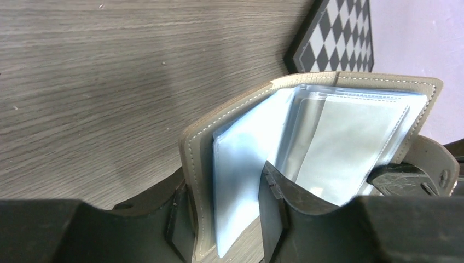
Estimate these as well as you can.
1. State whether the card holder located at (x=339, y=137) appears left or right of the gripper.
right
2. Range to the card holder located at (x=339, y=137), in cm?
13.9
